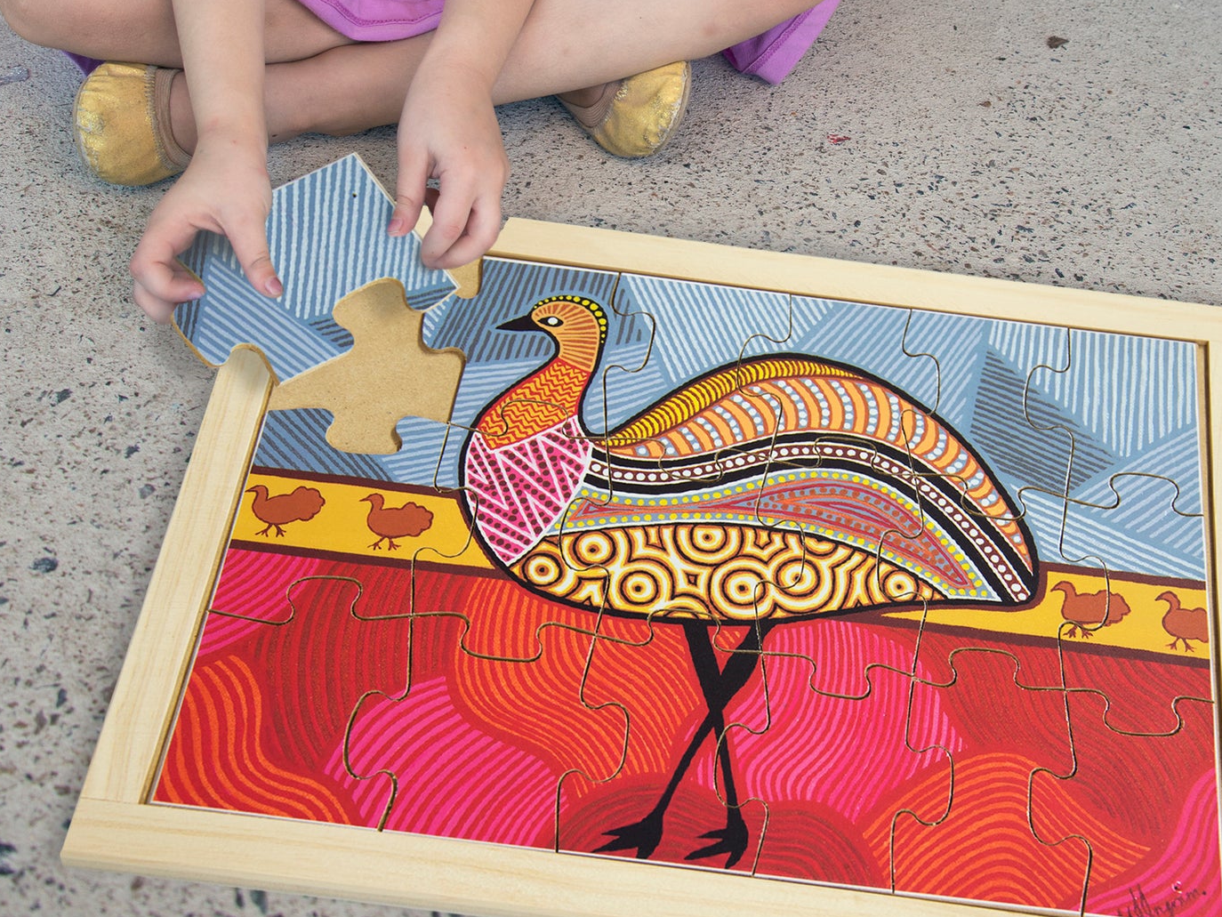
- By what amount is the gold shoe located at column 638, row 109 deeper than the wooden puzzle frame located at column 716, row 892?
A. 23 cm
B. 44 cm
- A. 23 cm
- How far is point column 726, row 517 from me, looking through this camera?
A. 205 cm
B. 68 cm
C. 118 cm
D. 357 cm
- B. 68 cm
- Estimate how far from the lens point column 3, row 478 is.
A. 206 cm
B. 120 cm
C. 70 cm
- C. 70 cm
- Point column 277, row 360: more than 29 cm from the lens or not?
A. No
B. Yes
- B. Yes
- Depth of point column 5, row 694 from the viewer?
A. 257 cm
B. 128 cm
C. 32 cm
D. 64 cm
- D. 64 cm
